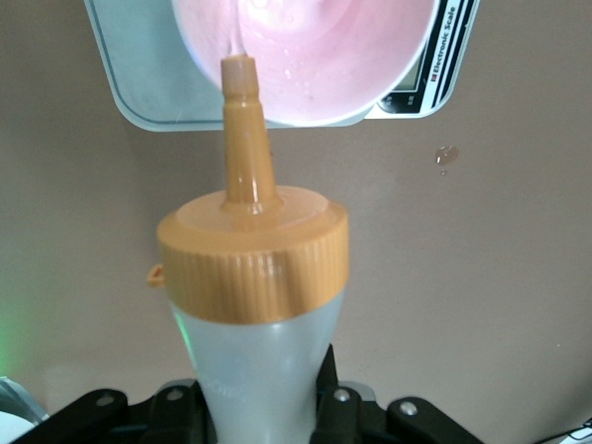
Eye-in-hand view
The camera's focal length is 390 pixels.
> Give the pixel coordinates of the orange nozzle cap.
(252, 249)
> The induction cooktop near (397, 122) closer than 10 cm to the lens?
No induction cooktop in this image.
